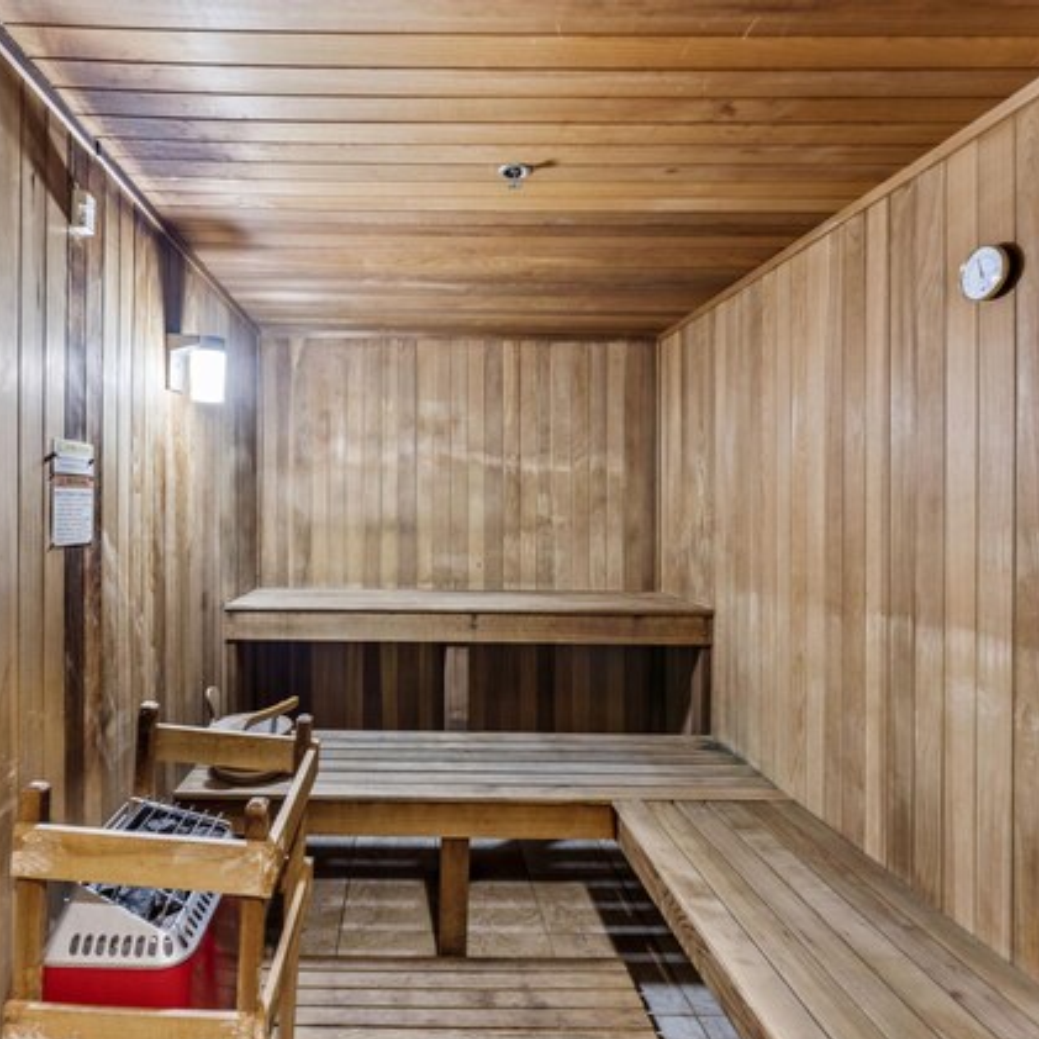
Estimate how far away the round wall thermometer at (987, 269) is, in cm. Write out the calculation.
Endpoints: (988, 244), (987, 301)
Physical size ≈ 12.3 cm
Size in the image = sqrt((988 - 987)^2 + (301 - 244)^2) = 57 px
Focal length ≈ 750 px
Distance = focal length * physical size / size in the image = 750 * 12.3 / 57 = 161.8 cm
